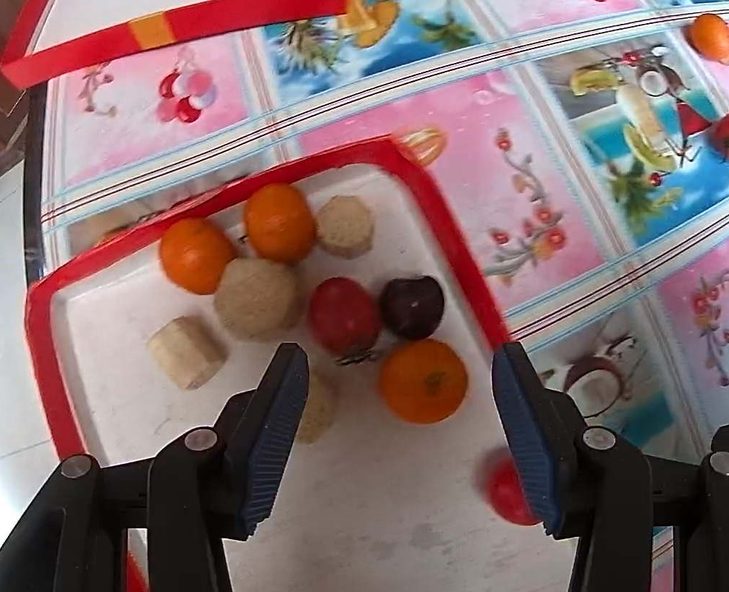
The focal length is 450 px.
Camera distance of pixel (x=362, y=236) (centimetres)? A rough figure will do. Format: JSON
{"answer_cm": 19}

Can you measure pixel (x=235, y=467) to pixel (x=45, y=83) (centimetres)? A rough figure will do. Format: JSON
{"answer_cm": 32}

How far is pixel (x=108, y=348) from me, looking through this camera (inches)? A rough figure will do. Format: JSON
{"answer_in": 8}

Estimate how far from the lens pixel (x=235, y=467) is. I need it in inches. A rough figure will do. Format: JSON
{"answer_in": 3}

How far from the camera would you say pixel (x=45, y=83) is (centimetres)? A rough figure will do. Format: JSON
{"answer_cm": 24}

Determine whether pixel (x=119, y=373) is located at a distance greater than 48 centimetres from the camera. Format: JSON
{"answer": false}

